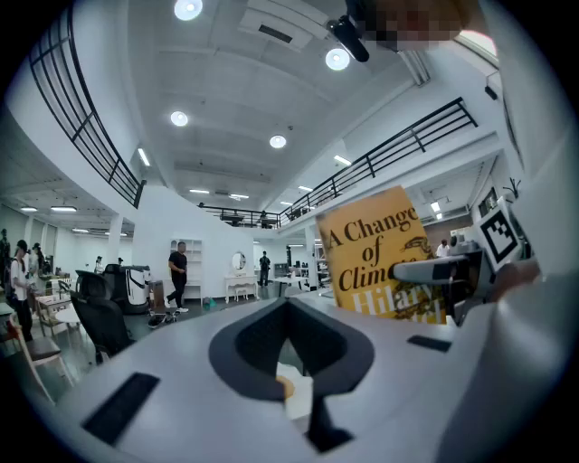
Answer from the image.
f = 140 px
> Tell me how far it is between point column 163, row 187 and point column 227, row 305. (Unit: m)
4.15 meters
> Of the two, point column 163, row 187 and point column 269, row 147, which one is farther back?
point column 269, row 147
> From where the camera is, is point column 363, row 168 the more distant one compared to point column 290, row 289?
yes
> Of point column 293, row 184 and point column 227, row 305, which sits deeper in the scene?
point column 293, row 184
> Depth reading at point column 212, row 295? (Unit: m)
3.63 meters
